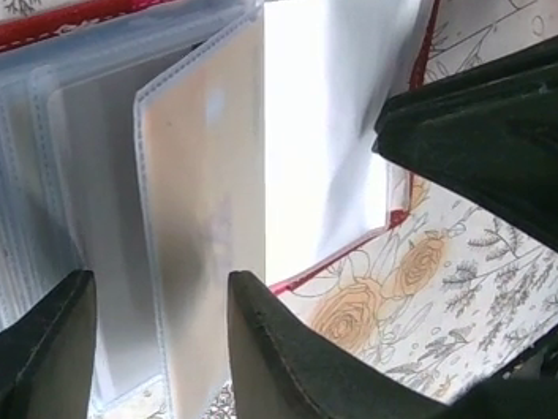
Query: What's the length of the vector from the spot at pixel column 222, row 294 to the spot at pixel column 250, row 37 (inches)?
Result: around 2.5 in
Query: How far is the spot at pixel column 291, row 32 from the spot at pixel column 554, row 220 (inches)?
Result: around 3.4 in
Query: Now find how far the spot at pixel column 451, row 155 is from the spot at pixel column 168, row 244. Answer in inches.
Result: around 3.4 in
